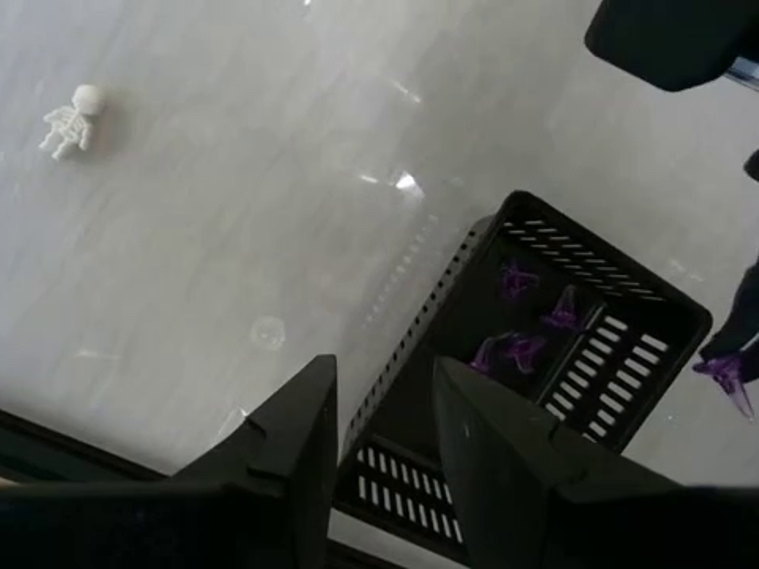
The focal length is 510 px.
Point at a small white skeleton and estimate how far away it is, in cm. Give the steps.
Pixel: (71, 131)
Opposite edges: (56, 158), (83, 85)
Apparent size = √((83 − 56)² + (158 − 85)²) = 78 px
True size ≈ 3.3 cm
Distance = focal length × true size ÷ apparent size = 510 × 3.3 ÷ 78 = 21.6 cm
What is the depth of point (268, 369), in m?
0.262
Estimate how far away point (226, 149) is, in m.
0.234
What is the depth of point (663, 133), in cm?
25.2
